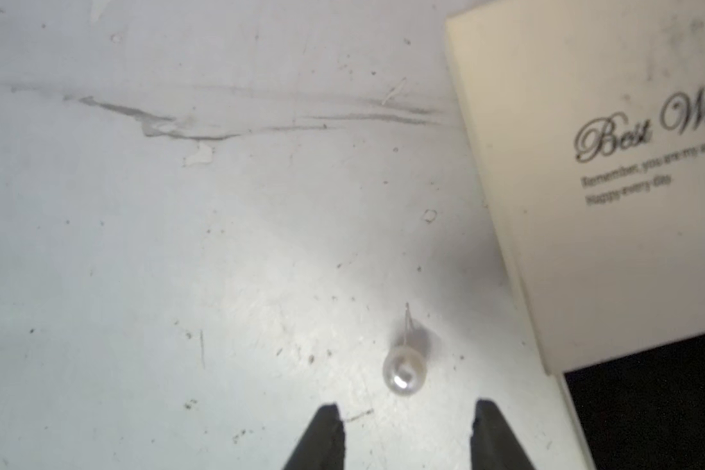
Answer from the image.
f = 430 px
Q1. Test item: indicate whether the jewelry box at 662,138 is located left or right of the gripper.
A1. Right, no doubt.

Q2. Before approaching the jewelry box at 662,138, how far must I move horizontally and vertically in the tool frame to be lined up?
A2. Go 2.2 in to the right and 2.1 in up.

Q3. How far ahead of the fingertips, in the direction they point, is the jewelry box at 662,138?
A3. 1.0 in.

